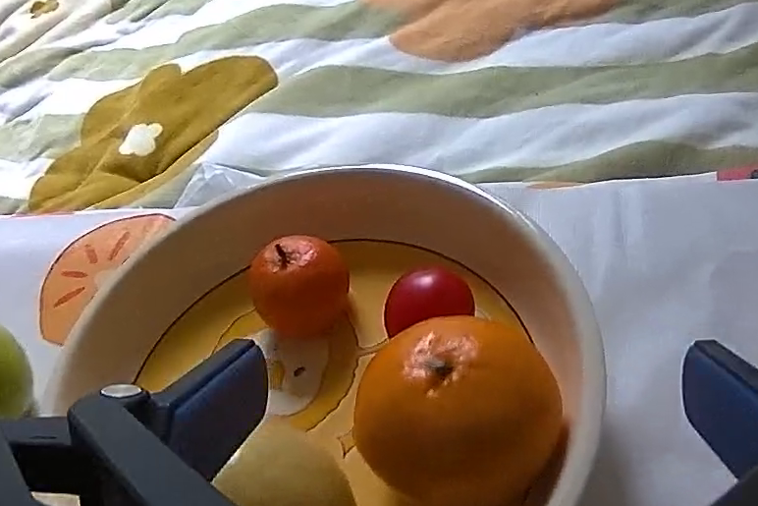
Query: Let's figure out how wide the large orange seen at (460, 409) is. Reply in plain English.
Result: Close to 58 mm.
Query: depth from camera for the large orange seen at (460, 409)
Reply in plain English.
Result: Depth: 190 mm.
